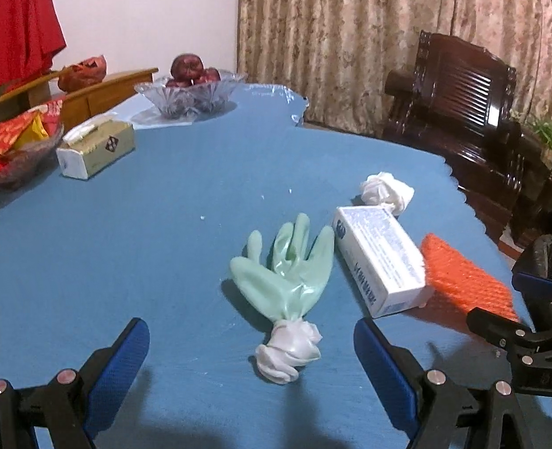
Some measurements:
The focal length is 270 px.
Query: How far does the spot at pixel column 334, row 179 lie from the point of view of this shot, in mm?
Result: 358mm
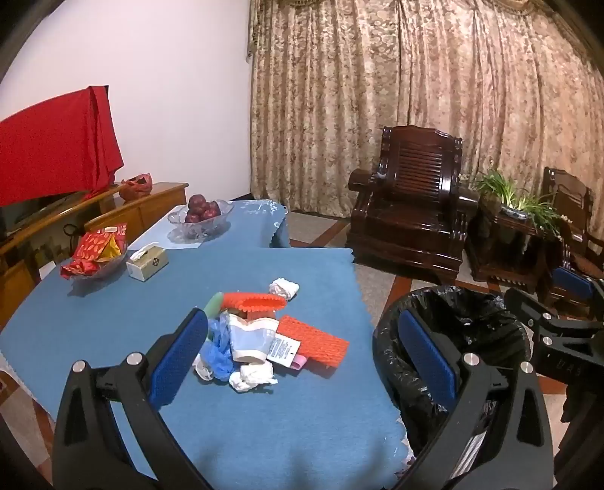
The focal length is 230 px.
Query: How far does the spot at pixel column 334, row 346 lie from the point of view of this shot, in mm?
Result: 359mm
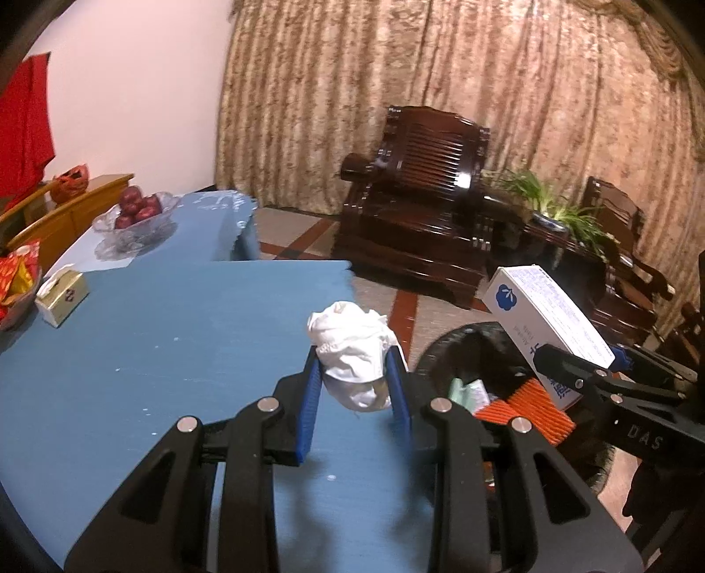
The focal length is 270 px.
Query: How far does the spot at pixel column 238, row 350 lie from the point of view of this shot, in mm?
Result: 343mm
